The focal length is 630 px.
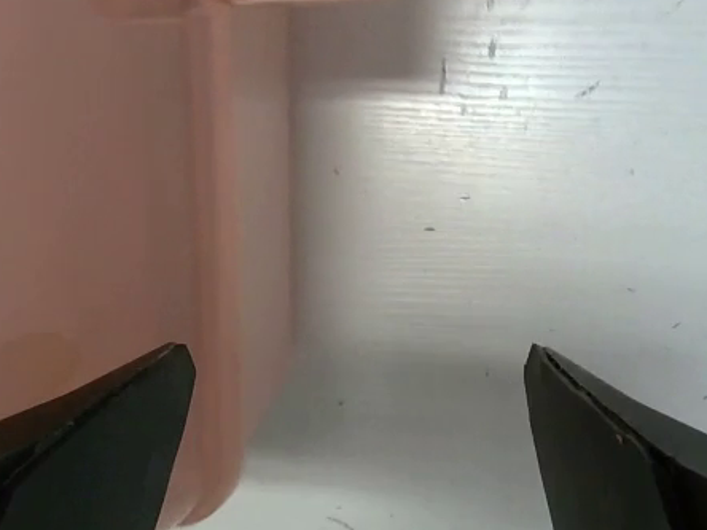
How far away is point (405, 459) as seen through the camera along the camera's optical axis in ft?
1.022

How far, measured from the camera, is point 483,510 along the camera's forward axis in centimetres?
30.6

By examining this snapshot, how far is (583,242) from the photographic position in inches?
11.00

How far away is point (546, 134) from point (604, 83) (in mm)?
32

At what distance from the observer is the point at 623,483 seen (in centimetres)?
8.9

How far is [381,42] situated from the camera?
0.287 meters

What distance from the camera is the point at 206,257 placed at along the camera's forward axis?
208 mm

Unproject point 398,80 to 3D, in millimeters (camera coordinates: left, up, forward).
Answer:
(-21, 84, 288)

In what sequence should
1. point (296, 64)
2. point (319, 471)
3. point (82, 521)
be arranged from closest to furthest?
point (82, 521)
point (296, 64)
point (319, 471)

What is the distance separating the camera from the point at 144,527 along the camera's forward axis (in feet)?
0.401

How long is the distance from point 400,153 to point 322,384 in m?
0.121

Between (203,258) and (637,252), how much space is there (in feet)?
0.623

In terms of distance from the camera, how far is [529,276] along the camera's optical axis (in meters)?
0.287

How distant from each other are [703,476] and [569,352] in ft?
0.738

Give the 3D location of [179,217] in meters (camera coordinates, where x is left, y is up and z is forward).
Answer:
(0.056, 0.015, 0.204)

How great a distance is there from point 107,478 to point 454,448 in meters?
0.226

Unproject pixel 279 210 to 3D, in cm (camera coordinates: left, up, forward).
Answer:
(3.4, 2.5, 29.6)

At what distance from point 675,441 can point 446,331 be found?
21.3 cm

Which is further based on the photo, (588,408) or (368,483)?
(368,483)

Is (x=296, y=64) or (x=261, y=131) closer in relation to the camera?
(x=261, y=131)

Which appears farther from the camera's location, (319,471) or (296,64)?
(319,471)

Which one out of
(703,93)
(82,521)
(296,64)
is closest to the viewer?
(82,521)

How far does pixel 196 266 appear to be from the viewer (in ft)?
0.672
